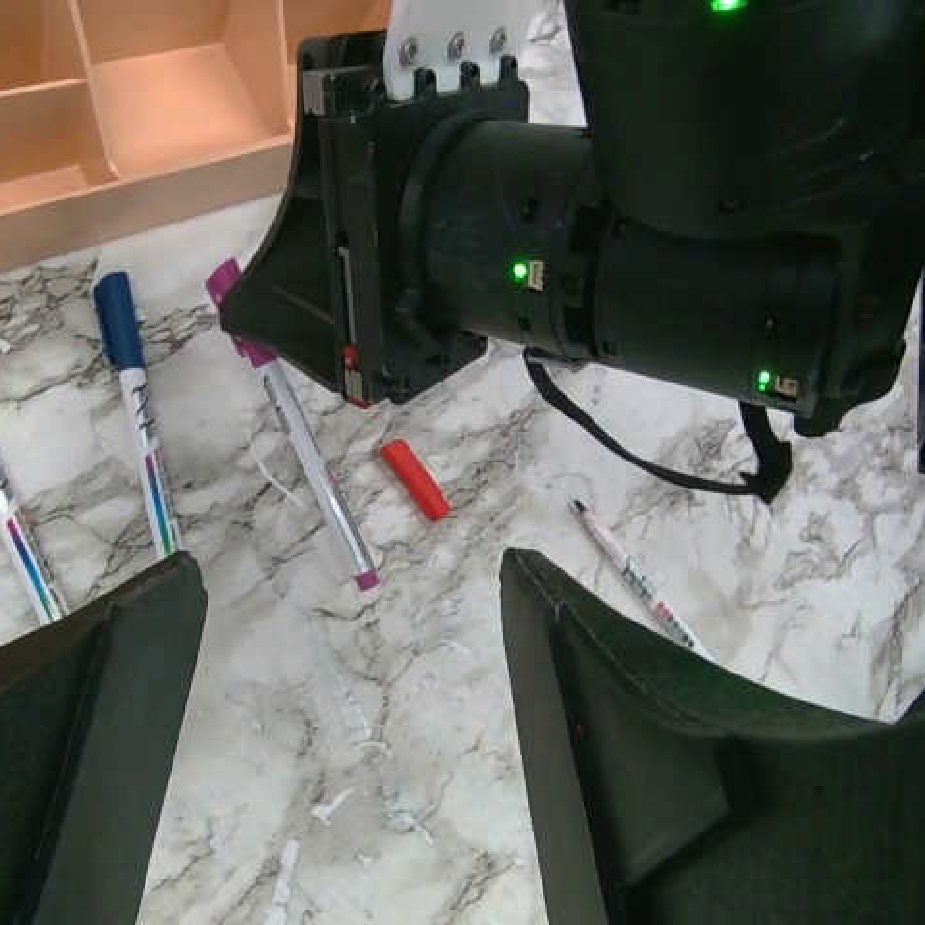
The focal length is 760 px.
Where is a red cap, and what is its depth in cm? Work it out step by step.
Location: (415, 478)
Endpoints: (388, 441), (444, 517)
Size in pixels = √((444 − 388)² + (517 − 441)²) = 94 px
Real size ≈ 4.3 cm
Distance = focal length × real size / size in pixels = 760 × 4.3 / 94 = 34.8 cm
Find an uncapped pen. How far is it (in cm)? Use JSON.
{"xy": [629, 575], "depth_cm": 38.8}
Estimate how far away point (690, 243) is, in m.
0.152
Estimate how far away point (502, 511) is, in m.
0.367
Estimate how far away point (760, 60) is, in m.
0.105
